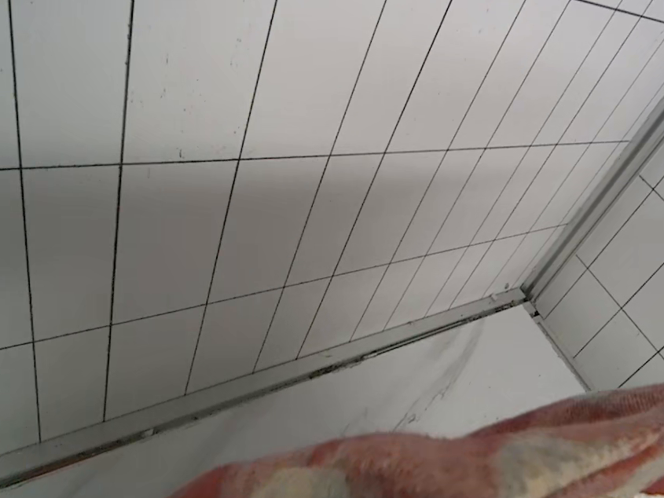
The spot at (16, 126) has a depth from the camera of 13 inches.
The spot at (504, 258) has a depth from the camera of 30 inches.
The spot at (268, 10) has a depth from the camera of 13 inches.
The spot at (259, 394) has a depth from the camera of 25 inches.
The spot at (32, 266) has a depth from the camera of 16 inches.
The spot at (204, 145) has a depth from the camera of 16 inches.
